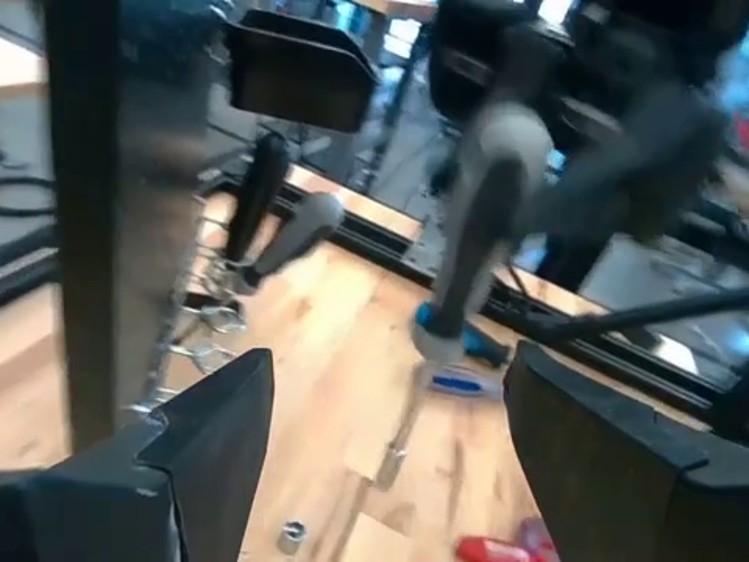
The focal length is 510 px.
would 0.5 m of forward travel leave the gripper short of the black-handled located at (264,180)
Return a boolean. False
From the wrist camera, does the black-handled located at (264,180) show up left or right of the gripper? left
